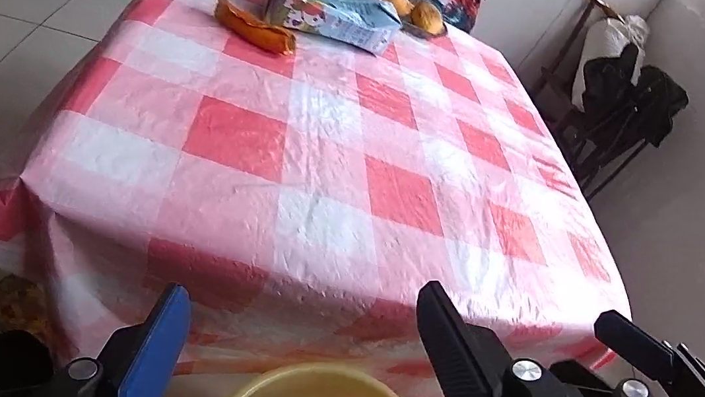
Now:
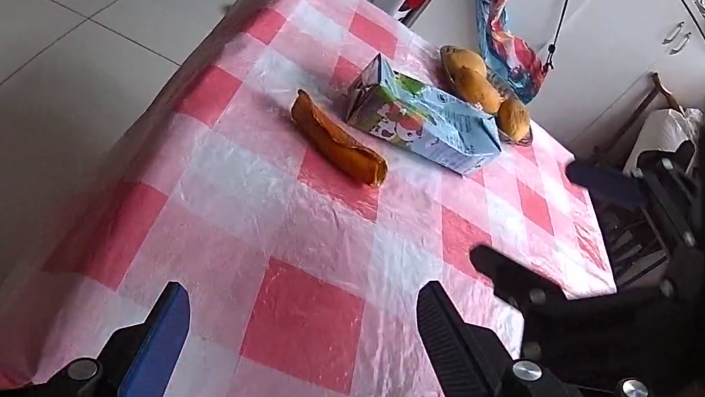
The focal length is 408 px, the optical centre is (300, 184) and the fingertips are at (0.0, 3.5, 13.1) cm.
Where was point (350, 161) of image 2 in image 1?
[264, 38]
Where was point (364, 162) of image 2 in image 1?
[275, 36]
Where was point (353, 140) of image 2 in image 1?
[265, 23]
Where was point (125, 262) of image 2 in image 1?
[92, 98]
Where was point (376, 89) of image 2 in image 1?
out of view
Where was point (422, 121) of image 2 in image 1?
[322, 7]
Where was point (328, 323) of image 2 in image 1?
[255, 136]
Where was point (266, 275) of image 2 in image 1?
[201, 105]
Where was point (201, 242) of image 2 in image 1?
[148, 87]
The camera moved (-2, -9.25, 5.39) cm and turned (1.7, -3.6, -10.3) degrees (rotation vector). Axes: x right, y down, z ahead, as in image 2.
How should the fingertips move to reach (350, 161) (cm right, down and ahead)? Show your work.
In image 1: (264, 38)
Lens distortion: too large to triangulate
Estimated depth ≈ 25.4 cm
Right of the camera = (x - centre x) * depth / focal length = (350 - 300) * 25.4 / 408 = 3.1 cm
Down from the camera = (y - centre y) * depth / focal length = (161 - 184) * 25.4 / 408 = -1.4 cm
Offset = (right, down, depth) - fingertips = (3.1, -1.4, 25.4) - (0.0, 3.5, 13.1) = (3.1, -4.9, 12.3) cm
Between the fingers? no
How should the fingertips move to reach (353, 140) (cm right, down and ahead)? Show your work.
In image 1: (265, 23)
Lens distortion: too large to triangulate
Estimated depth ≈ 25.8 cm
Right of the camera = (x - centre x) * depth / focal length = (353 - 300) * 25.8 / 408 = 3.4 cm
Down from the camera = (y - centre y) * depth / focal length = (140 - 184) * 25.8 / 408 = -2.8 cm
Offset = (right, down, depth) - fingertips = (3.4, -2.8, 25.8) - (0.0, 3.5, 13.1) = (3.4, -6.3, 12.7) cm
Between the fingers? no
